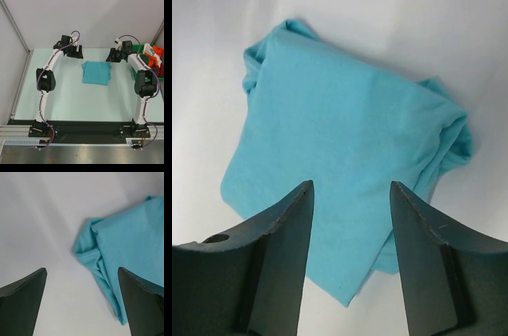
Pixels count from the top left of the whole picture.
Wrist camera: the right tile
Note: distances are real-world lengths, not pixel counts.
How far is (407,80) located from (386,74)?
0.065 feet

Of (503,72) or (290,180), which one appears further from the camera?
(290,180)

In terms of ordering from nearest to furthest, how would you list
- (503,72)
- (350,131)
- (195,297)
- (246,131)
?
(195,297), (503,72), (350,131), (246,131)

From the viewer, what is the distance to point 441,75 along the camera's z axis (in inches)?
8.73

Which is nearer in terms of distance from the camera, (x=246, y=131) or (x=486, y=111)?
(x=486, y=111)

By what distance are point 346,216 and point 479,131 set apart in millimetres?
145

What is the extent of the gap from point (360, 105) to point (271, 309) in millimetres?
203

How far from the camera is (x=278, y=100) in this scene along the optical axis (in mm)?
292

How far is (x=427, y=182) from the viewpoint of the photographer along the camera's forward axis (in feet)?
0.738

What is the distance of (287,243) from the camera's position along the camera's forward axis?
0.089m

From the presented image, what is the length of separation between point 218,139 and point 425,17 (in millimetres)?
309

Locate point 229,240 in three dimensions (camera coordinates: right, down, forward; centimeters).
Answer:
(-2.8, 1.9, 7.0)

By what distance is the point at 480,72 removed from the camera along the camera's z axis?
0.205 m

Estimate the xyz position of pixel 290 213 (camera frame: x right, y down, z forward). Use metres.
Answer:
(-0.017, 0.016, 0.094)

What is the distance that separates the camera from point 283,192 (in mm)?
309

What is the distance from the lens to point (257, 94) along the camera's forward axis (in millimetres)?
296

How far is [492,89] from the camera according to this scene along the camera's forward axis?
0.666ft
